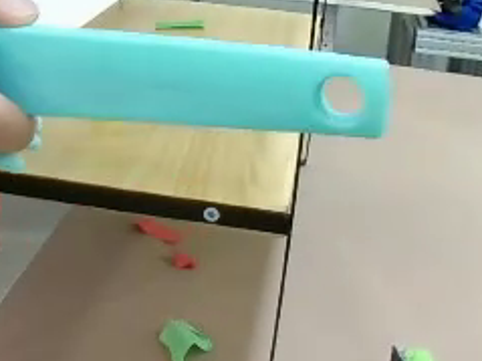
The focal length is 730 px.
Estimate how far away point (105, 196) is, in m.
0.358
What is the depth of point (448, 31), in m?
2.017
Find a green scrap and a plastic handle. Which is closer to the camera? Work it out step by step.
Green scrap: pixel (180, 337), depth ≈ 49.3 cm
Plastic handle: pixel (99, 75), depth ≈ 24.0 cm
Comparison: 24.0 < 49.3
Closer to the camera: plastic handle
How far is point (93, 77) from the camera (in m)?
0.241
